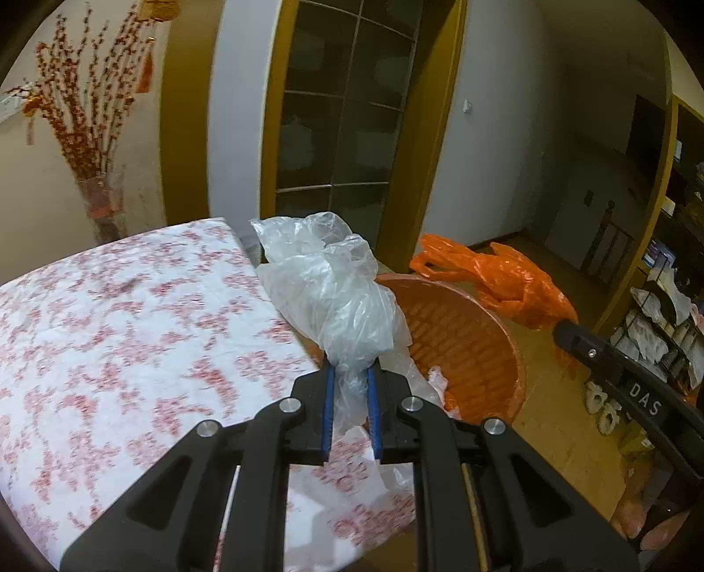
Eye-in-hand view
Measured from the camera, pixel (479, 287) is 163 millimetres away.
Pixel (279, 350) has a depth from the camera of 272 millimetres.
Pixel (279, 350) lies at a distance from pixel (199, 314) of about 114 millimetres.
Along the camera's viewing axis, pixel (199, 314) is 289 millimetres out.
Of pixel (207, 378) and pixel (482, 181), the more remote from the camera is pixel (482, 181).
The camera sees pixel (229, 351) at a depth of 257 millimetres.
The direct distance between pixel (479, 287) and pixel (229, 351) works out to 240 millimetres.
The range from the camera to pixel (210, 101) is 621 millimetres.
